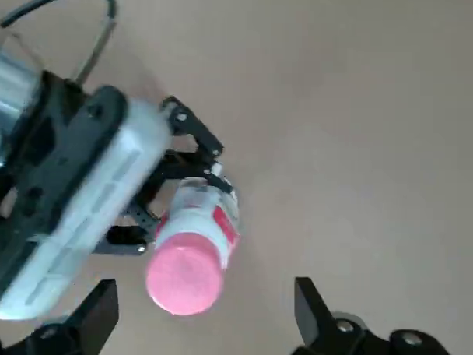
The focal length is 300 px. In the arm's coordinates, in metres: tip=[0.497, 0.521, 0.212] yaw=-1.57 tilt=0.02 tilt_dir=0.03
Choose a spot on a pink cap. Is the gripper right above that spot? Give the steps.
Pink cap: at (185, 272)
Where the gripper would land: (208, 279)
Gap right in the picture ≈ -0.012 m
Gap up in the picture ≈ 0.006 m
Picture right, in the arm's axes = (cos(yaw), sin(yaw)) = (cos(-1.57), sin(-1.57)) = (0.001, -1.000)
Picture up, in the arm's axes = (-sin(yaw), cos(yaw)) = (1.000, 0.001)
Move = gap right * picture right + gap up * picture up = -0.012 * (0.001, -1.000) + 0.006 * (1.000, 0.001) = (0.006, 0.012) m
Goal = tip + move = (0.497, 0.521) + (0.006, 0.012) = (0.503, 0.533) m
Distance to move = sqrt(0.006^2 + 0.012^2) = 0.013 m
Lined up (within 0.02 m)? 0.013 < 0.02, so yes
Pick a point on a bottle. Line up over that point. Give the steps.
Bottle: at (197, 235)
Where the gripper would land: (208, 279)
Gap right in the picture ≈ -0.007 m
Gap up in the picture ≈ 0.020 m
Picture right, in the arm's axes = (cos(yaw), sin(yaw)) = (cos(-1.57), sin(-1.57)) = (0.001, -1.000)
Picture up, in the arm's axes = (-sin(yaw), cos(yaw)) = (1.000, 0.001)
Move = gap right * picture right + gap up * picture up = -0.007 * (0.001, -1.000) + 0.020 * (1.000, 0.001) = (0.020, 0.007) m
Goal = tip + move = (0.497, 0.521) + (0.020, 0.007) = (0.517, 0.528) m
Distance to move = sqrt(0.020^2 + 0.007^2) = 0.021 m
Lined up to begin with (within 0.02 m)? 0.021 >= 0.02, so no
